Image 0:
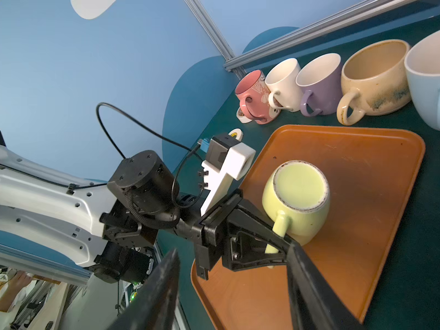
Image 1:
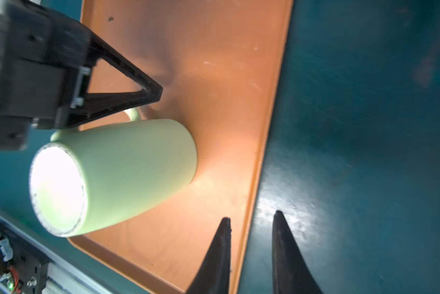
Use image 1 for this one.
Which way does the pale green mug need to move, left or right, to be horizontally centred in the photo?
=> right
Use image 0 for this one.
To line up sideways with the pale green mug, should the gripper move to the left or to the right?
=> right
